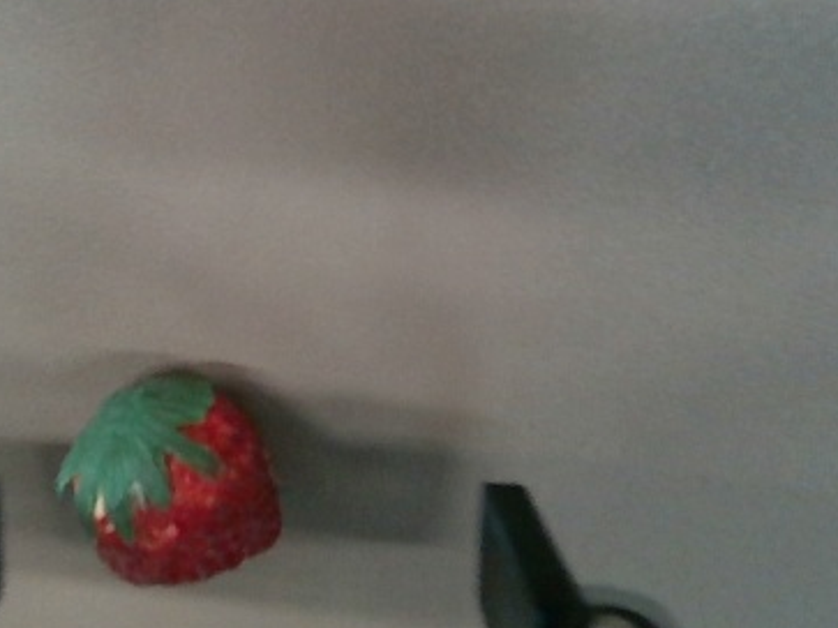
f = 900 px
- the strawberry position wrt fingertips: 1.0 cm to the left, 1.8 cm up and 2.7 cm back
